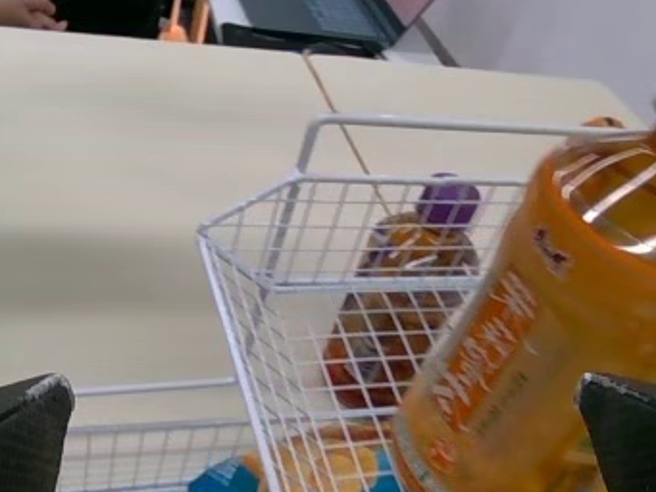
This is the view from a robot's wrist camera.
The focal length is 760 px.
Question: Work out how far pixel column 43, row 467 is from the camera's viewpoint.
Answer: about 0.086 metres

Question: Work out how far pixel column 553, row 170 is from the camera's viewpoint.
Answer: about 0.188 metres

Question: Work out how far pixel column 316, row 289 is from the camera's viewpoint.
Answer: about 0.308 metres

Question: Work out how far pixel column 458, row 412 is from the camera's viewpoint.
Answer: about 0.214 metres

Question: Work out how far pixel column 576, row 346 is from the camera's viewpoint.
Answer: about 0.180 metres

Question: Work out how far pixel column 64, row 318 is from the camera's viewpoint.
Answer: about 0.446 metres

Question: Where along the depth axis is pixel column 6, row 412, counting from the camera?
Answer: about 0.077 metres

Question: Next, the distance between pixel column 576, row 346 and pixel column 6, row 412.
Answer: about 0.139 metres

